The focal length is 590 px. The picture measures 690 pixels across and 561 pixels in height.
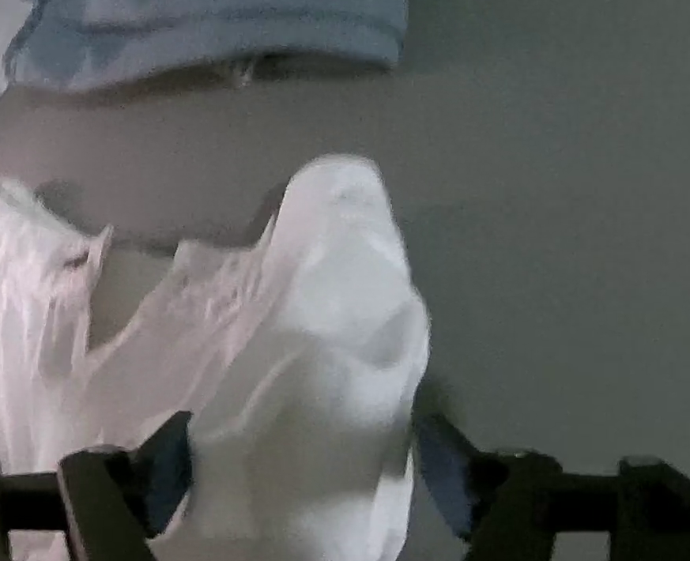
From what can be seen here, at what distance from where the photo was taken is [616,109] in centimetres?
19.6

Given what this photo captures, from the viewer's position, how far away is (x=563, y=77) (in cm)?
21.1

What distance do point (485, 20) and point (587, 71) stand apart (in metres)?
0.055

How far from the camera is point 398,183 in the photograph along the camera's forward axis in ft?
0.716

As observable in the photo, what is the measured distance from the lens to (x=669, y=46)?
197 mm

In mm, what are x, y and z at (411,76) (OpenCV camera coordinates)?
(29, -86, 240)

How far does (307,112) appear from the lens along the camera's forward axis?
0.832 ft

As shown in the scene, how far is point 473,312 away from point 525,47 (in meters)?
0.117

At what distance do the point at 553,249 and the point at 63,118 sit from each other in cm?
30.9

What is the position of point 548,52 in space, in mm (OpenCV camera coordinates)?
(83, -92, 218)

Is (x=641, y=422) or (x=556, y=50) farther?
(x=556, y=50)

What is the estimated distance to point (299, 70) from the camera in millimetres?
269

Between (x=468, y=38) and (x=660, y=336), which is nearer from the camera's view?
(x=660, y=336)

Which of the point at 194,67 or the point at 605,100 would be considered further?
the point at 194,67

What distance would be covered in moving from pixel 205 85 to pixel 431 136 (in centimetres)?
13.6

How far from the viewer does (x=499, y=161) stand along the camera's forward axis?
0.678 ft

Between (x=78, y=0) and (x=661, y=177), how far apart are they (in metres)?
0.338

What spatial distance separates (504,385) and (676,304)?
0.060 m

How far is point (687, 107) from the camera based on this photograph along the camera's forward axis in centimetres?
18.5

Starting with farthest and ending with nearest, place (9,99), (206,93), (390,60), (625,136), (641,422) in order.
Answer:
1. (9,99)
2. (206,93)
3. (390,60)
4. (625,136)
5. (641,422)

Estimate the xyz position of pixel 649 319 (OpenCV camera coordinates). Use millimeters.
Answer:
(93, 12, 164)

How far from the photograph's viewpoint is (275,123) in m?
0.258

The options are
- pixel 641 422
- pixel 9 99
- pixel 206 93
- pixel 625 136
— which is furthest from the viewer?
pixel 9 99
